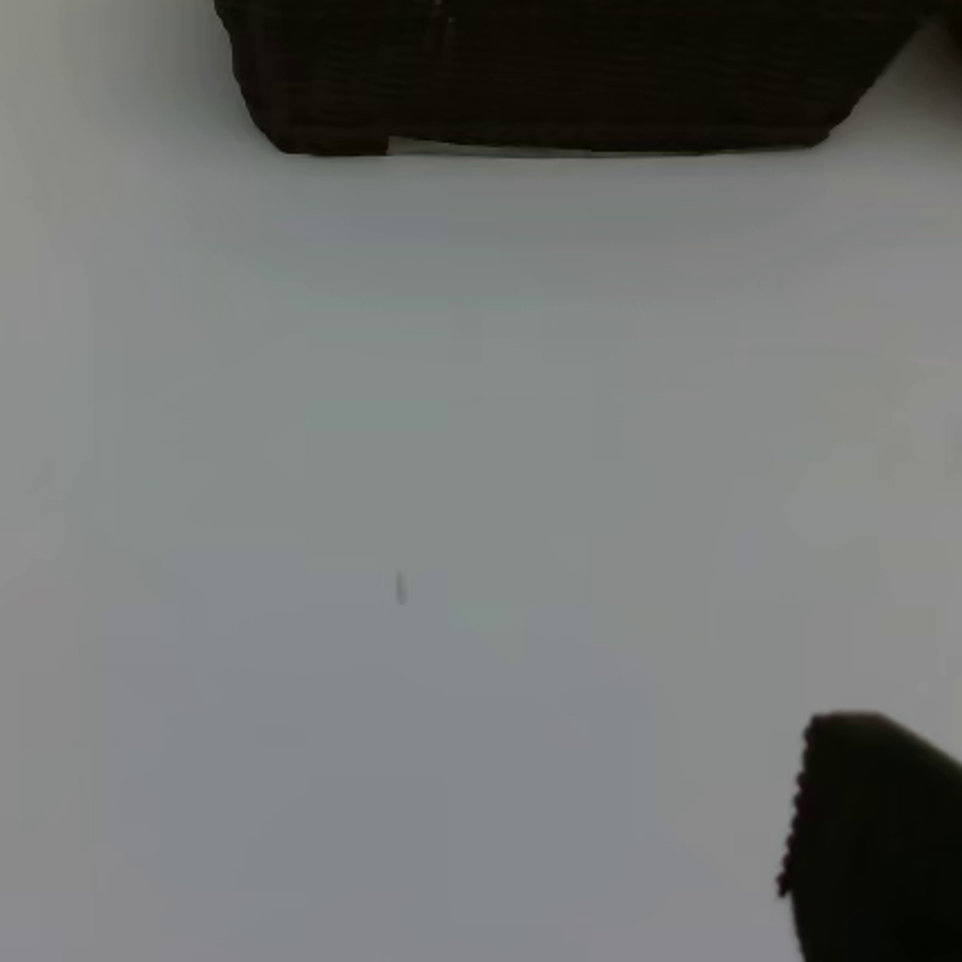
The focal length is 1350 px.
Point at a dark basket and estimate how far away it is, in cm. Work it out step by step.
Location: (574, 56)
Edge pixels: (222, 22), (922, 22)
Size in the image = 922 - 222 = 700 px
Real size ≈ 24.3 cm
Depth = focal length * real size / size in the image = 1350 * 24.3 / 700 = 46.9 cm
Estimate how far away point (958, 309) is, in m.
0.504
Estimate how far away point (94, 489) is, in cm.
43.5
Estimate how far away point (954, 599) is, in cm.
43.0
